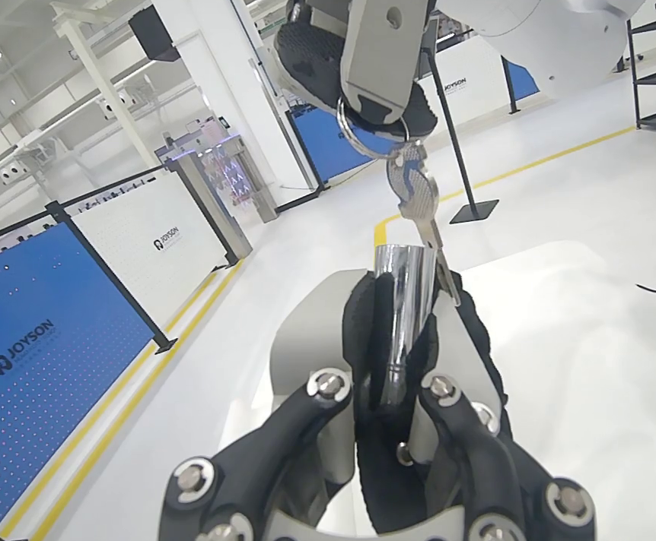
> Which of these is closer to the viewer: the lock at <400, 295> or the spot at pixel <274, 270>? Reply in plain English.
The lock at <400, 295> is closer.
> Range to the spot at pixel <644, 68>? A rough figure will do. Reply in plain English.
Approximately 3.7 metres.
> Give me the range from the camera to the spot at pixel <294, 251>. A rough figure will do. Reply in plain English.
3.6 metres or so.
> Which sits closer to the camera, the spot at pixel <625, 134> or the spot at pixel <604, 233>, in this frame? Reply in plain English.
That's the spot at pixel <604, 233>.
